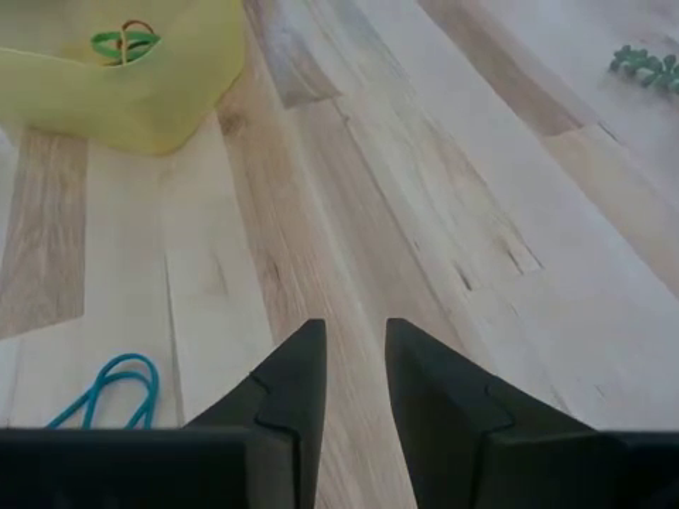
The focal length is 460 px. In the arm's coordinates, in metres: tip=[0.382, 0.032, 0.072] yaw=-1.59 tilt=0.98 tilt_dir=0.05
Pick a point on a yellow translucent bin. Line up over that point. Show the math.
Yellow translucent bin: pixel (156, 92)
Where the gripper would land: (360, 436)
Error right in the image ≈ -0.113 m
Error up in the image ≈ 0.192 m
Image right, in the arm's axes = (cos(yaw), sin(yaw)) = (cos(-1.59), sin(-1.59)) = (-0.019, -1.000)
Image up, in the arm's axes = (-sin(yaw), cos(yaw)) = (1.000, -0.019)
Move = error right · image right + error up · image up = -0.113 · (-0.019, -1.000) + 0.192 · (1.000, -0.019) = (0.194, 0.109) m
Goal = tip + move = (0.382, 0.032) + (0.194, 0.109) = (0.576, 0.141) m
Length of the move = √(0.194² + 0.109²) = 0.223 m
Lined up to begin with (within 0.02 m)? 0.223 ≥ 0.02, so no
